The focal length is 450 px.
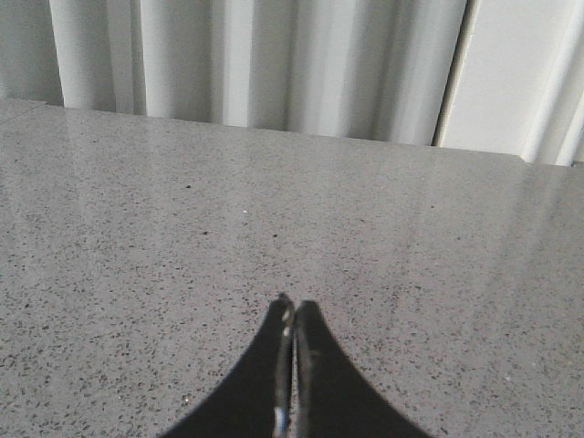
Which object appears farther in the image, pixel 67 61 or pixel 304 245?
pixel 67 61

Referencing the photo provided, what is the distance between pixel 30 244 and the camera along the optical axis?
34.6cm

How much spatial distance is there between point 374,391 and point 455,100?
0.589 metres

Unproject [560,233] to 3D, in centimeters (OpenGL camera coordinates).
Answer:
(25.8, -2.3, -43.9)

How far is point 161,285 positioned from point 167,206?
0.383ft

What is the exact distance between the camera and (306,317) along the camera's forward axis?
10.0 centimetres

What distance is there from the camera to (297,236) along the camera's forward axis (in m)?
0.389

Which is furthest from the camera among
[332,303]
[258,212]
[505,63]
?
[505,63]

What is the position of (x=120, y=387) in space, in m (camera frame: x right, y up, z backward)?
(-0.093, -0.095, -0.240)

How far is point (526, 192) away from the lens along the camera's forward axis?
1.707ft

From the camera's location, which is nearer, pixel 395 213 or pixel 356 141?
pixel 395 213

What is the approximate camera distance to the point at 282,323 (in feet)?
0.322

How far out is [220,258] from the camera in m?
0.350

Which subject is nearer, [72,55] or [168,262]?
[168,262]

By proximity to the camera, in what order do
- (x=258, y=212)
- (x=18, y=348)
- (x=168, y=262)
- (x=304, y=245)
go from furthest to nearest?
1. (x=258, y=212)
2. (x=304, y=245)
3. (x=168, y=262)
4. (x=18, y=348)

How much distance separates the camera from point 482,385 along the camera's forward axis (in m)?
0.262

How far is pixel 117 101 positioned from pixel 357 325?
1.768 ft

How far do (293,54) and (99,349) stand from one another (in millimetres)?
471

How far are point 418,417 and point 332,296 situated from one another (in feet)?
0.336

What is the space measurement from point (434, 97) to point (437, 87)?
0.045ft

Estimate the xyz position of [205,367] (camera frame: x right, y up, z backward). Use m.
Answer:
(-0.051, -0.090, -0.255)

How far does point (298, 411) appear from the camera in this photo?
0.093 metres

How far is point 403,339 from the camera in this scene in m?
0.289
